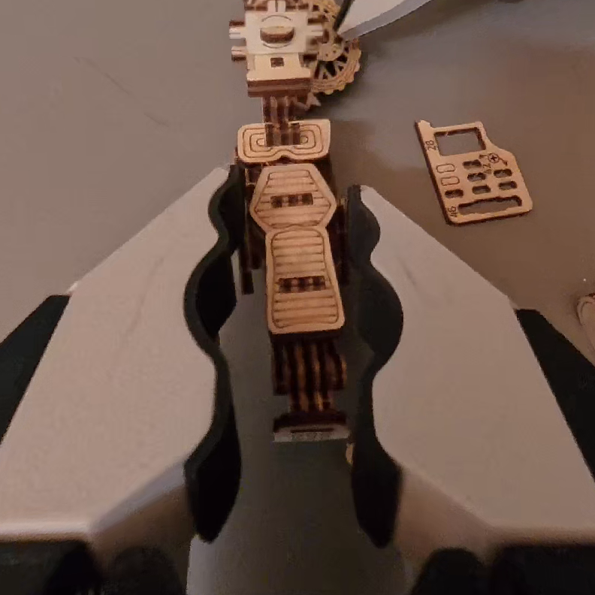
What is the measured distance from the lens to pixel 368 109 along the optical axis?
0.636ft

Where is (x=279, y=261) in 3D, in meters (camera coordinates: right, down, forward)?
(-0.004, -0.008, 0.123)

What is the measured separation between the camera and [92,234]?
0.17 metres

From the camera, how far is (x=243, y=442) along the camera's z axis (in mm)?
160

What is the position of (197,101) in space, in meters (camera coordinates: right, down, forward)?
(-0.032, -0.064, 0.189)

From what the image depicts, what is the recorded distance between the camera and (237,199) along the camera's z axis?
12.8 centimetres

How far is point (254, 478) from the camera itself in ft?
0.52

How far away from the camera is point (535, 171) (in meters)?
0.19

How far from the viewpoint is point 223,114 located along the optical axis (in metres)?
0.19

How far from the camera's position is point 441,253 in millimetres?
106

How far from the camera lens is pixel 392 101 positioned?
19.5 cm
